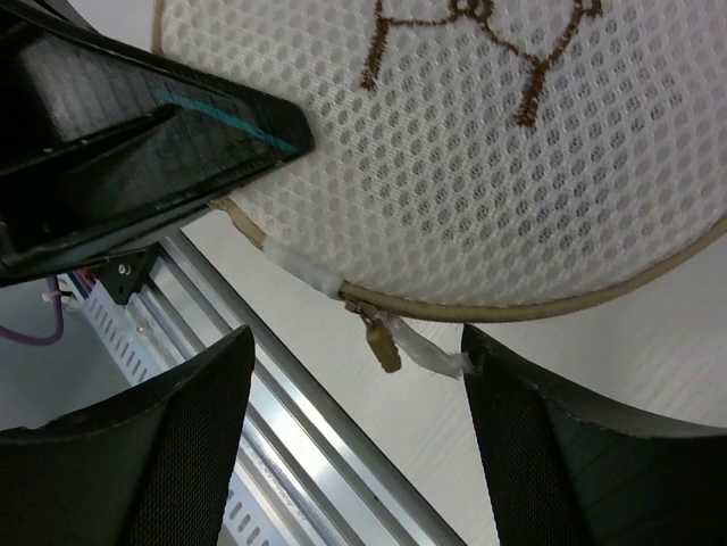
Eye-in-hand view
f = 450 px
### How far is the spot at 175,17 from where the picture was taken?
11.6 centimetres

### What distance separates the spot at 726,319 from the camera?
19.5 centimetres

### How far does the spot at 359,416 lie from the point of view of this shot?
28.2 centimetres

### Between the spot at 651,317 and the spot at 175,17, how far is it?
22.6 centimetres

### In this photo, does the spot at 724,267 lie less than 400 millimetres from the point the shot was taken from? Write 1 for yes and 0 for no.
1

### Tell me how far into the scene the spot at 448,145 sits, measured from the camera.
11.0 centimetres

